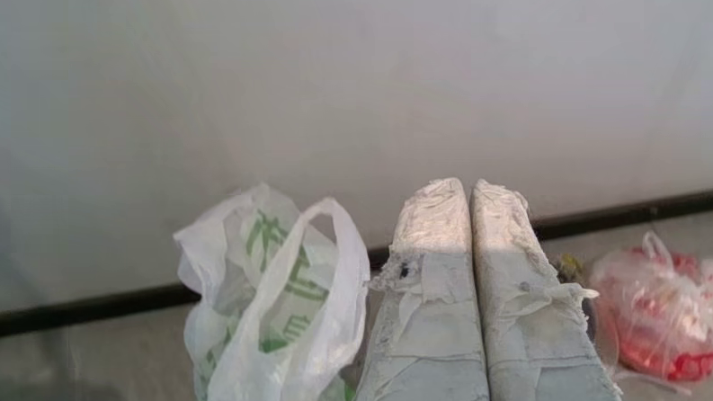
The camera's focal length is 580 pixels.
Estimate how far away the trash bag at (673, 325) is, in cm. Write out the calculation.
Real span ≈ 16.4 cm
Edges: (655, 377), (697, 259)
Span in pixels = sqrt((697 - 655)^2 + (377 - 259)^2) = 125 px
Distance = focal length * real span / span in pixels = 580 * 16.4 / 125 = 76.1 cm
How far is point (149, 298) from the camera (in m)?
0.827
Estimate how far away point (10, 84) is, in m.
0.529
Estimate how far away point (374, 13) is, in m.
0.543
